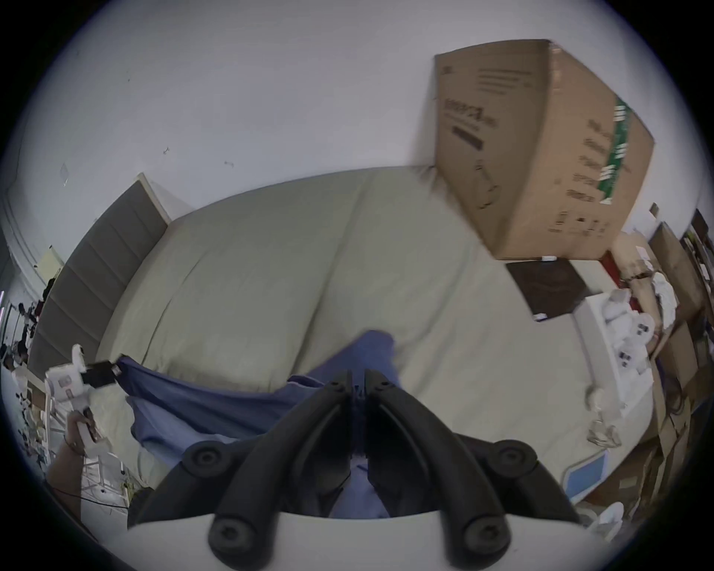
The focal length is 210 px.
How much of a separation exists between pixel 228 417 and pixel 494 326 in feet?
1.638

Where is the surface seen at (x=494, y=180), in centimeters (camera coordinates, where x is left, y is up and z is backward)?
(-32.1, 24.5, -38.6)

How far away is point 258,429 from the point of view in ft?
0.838

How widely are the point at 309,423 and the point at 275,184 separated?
999 mm

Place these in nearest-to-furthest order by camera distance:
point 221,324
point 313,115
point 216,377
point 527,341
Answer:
point 527,341
point 216,377
point 221,324
point 313,115

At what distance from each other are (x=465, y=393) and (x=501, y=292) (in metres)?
0.227

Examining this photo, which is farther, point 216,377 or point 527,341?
point 216,377

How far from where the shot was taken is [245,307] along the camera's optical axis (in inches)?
17.05

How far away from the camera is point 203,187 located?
83.3 cm

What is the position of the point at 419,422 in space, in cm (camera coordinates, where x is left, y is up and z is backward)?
(-2.2, -4.9, -6.3)

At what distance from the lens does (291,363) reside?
1.130ft

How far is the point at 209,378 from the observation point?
1.095ft

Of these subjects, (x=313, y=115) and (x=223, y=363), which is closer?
(x=223, y=363)

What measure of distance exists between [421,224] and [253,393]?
21.56 inches

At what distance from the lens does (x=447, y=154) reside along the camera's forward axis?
63.0 cm

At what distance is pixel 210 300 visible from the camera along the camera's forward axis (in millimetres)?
461

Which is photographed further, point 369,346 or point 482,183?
point 482,183

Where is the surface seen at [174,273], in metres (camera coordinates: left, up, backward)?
(0.648, 0.044, -0.568)

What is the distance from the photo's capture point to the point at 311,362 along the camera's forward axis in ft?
1.125

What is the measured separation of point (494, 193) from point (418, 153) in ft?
1.725

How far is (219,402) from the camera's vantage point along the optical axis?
0.281 m

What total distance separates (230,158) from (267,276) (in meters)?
0.720

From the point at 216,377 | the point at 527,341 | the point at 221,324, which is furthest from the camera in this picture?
the point at 221,324
